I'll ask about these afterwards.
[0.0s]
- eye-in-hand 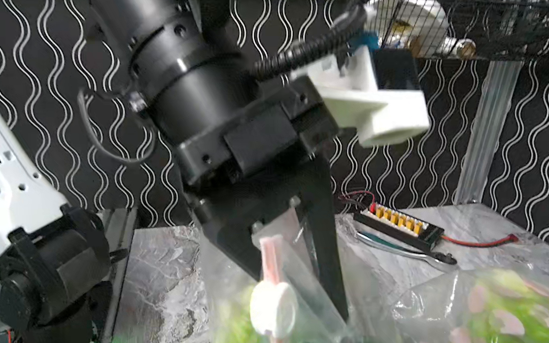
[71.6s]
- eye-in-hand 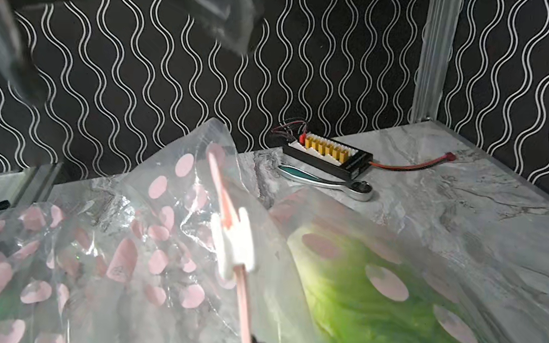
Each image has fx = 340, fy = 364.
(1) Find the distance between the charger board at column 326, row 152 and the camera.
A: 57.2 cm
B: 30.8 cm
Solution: A
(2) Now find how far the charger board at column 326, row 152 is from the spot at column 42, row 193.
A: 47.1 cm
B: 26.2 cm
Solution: A
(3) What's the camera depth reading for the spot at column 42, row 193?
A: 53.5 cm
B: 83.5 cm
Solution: A
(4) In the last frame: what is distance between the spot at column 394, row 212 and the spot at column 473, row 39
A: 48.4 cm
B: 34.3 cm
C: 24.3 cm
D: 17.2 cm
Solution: B
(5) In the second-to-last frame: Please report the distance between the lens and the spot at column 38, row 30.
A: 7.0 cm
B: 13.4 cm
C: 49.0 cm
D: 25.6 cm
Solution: C
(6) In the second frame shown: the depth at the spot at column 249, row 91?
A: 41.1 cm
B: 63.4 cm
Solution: B
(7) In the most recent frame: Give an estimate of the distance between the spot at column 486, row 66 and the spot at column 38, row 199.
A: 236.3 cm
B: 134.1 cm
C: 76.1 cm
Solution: C
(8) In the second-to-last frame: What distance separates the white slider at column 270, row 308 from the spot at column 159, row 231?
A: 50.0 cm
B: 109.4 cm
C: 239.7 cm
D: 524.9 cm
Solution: A
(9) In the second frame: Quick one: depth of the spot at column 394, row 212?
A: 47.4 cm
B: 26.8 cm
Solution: A
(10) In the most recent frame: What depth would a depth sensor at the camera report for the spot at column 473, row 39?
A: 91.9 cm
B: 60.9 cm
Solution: B
